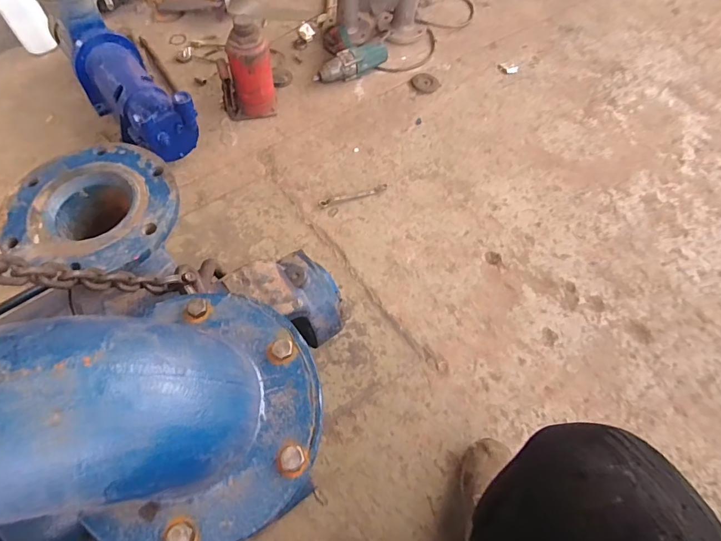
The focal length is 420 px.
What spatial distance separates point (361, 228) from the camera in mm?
1073

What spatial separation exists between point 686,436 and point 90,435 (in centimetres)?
105.3

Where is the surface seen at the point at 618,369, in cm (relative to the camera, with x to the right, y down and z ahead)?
(54.0, 21.1, 95.7)

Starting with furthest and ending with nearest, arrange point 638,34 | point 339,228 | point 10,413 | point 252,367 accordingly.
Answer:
point 638,34 > point 339,228 > point 252,367 > point 10,413

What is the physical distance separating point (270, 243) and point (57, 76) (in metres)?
0.958

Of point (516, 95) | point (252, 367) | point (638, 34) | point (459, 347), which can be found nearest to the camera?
point (252, 367)

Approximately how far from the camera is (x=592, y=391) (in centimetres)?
91.4

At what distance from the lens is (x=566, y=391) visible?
0.912 metres

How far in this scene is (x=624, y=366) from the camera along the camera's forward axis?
0.961 metres

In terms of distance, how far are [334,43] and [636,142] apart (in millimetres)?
955

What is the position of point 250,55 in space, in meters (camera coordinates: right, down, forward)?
(-0.298, -0.575, 1.089)

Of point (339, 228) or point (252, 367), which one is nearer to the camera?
point (252, 367)

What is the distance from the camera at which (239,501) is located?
291mm

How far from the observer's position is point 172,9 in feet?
4.799

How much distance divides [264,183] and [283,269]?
600mm

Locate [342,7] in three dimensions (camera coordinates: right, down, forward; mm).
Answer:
(-67, -874, 1386)

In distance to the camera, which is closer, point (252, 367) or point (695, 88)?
point (252, 367)

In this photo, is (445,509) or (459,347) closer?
(445,509)

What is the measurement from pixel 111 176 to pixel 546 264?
96.6cm

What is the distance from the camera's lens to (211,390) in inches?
10.81

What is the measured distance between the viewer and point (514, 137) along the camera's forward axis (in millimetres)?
1257

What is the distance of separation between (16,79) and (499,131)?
1.530m

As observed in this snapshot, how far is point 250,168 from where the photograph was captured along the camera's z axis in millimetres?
1144
